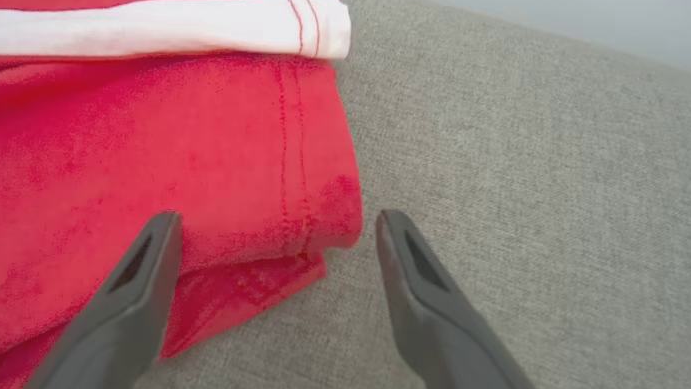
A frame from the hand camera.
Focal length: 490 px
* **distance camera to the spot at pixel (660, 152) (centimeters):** 18.0
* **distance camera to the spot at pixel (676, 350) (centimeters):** 13.9
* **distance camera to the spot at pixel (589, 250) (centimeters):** 15.1
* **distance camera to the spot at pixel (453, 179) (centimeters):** 15.7
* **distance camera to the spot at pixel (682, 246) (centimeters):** 15.8
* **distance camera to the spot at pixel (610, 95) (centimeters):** 19.4
